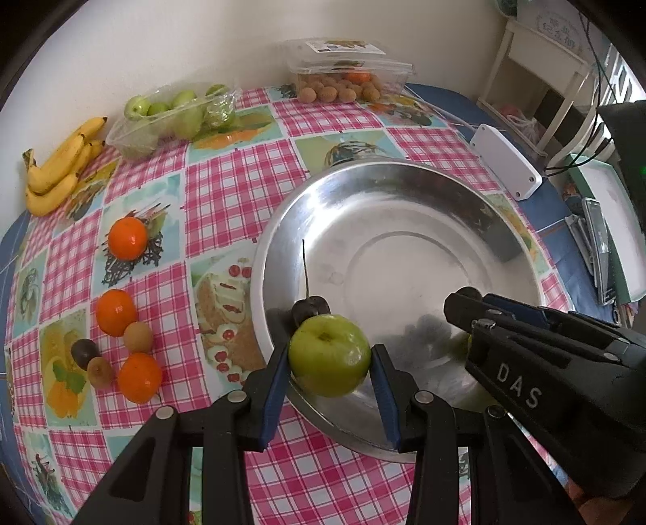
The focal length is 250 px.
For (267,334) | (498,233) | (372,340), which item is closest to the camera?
(267,334)

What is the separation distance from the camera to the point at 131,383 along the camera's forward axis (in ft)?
0.371

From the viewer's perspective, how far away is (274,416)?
7.6cm

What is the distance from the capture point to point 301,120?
0.257m

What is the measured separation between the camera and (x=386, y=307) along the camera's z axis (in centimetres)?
17.6

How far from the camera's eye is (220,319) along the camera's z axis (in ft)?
0.541

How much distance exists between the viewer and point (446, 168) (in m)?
0.248

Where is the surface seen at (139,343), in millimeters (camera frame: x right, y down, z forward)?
(-133, 42, 134)

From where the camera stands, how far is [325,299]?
17.5 centimetres

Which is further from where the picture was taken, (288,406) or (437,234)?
(437,234)

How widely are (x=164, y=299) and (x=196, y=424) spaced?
0.139m

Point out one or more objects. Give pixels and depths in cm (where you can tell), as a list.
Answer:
- checked cloth [226, 194]: 20.8 cm
- green apple [329, 355]: 9.7 cm
- dark cherry [310, 309]
- steel bowl [404, 194]: 20.9 cm

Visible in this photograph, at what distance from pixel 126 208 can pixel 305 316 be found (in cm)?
23.8

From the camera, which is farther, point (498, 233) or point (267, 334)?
point (498, 233)

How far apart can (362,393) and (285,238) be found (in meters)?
0.117

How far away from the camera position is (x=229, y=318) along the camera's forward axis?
16.5cm

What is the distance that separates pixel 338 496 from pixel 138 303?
0.695 feet

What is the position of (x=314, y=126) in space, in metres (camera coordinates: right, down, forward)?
(-0.015, -0.189, 0.254)
